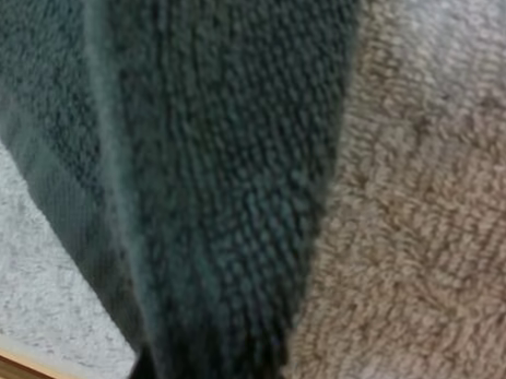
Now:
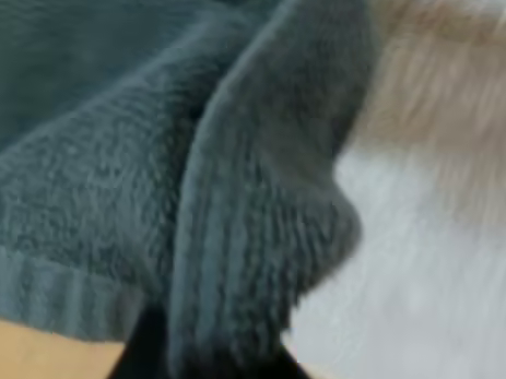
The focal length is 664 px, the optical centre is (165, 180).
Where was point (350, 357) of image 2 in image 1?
out of view
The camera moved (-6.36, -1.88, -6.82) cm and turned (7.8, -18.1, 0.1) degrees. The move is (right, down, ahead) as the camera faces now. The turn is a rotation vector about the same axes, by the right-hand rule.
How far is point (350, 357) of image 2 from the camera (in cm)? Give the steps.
In image 1: out of view, so can't triangulate
Estimated depth ≈ 25.8 cm
